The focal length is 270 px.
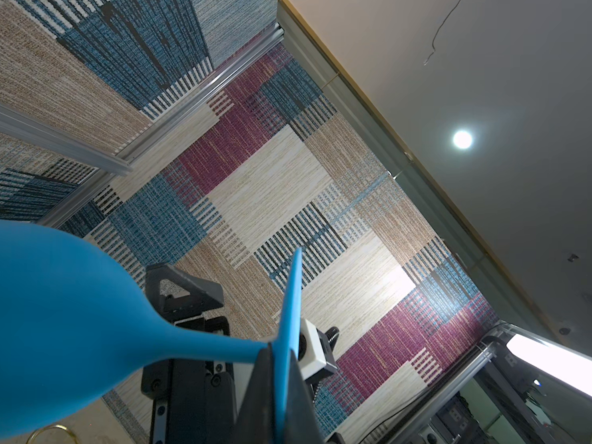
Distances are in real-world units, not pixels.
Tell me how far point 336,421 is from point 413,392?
23.0cm

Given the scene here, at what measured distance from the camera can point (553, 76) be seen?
4.467 feet

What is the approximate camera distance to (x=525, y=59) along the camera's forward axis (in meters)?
1.403

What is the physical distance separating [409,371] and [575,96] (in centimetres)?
149.5

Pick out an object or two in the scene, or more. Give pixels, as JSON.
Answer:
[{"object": "blue wine glass", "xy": [13, 318]}]

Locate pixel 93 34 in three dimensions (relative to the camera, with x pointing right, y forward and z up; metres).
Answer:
(-0.326, 0.398, 0.283)

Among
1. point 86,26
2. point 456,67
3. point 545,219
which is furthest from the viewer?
point 545,219

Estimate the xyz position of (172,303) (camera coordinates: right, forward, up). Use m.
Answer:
(-0.109, 0.231, -0.066)

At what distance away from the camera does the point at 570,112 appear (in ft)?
4.632

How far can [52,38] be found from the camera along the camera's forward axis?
36.3 cm

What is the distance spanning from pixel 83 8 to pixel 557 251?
2.748 m

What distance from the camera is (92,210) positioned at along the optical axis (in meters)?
0.716

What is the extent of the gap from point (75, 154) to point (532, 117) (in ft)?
6.845

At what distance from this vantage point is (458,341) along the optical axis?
805 millimetres

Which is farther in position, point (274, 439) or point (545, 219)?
point (545, 219)

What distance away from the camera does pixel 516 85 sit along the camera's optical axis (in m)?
1.514

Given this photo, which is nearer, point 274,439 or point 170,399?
point 274,439

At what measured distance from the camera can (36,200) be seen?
2.035 ft
